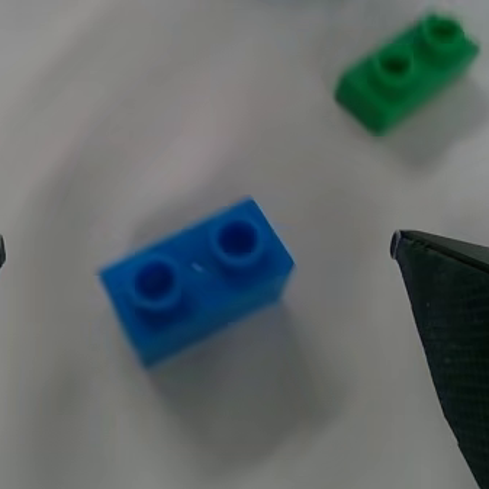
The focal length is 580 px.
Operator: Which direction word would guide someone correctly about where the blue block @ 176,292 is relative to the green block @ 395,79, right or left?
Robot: left
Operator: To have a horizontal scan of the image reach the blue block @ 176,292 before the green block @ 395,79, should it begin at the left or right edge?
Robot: left
